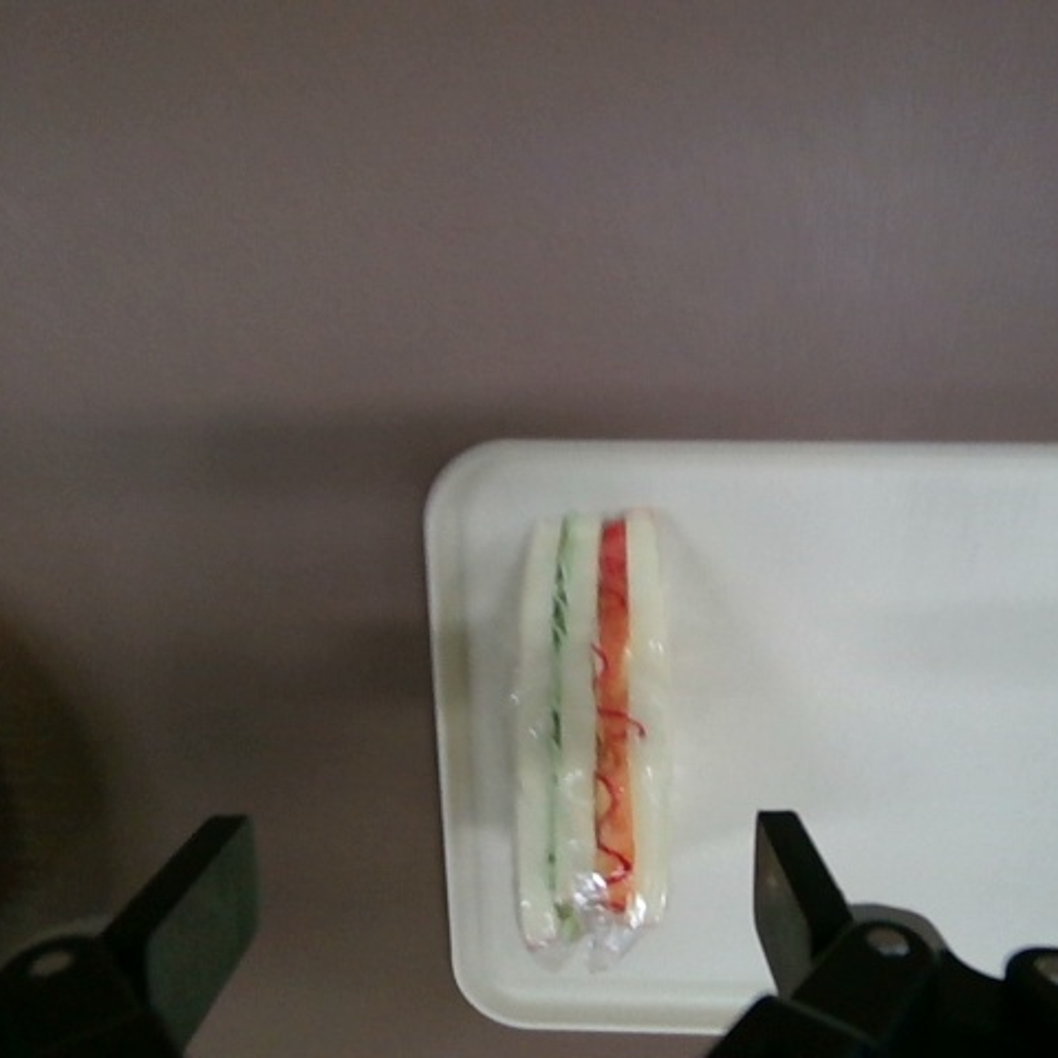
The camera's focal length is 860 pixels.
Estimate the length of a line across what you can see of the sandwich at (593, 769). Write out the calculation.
Real span ≈ 18.6 cm
Opposite edges: (590, 519), (596, 969)
Span in pixels = √((596 − 590)² + (969 − 519)²) = 450 px
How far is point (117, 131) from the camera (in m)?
0.303
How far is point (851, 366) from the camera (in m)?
0.312
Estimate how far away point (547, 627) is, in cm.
32.2
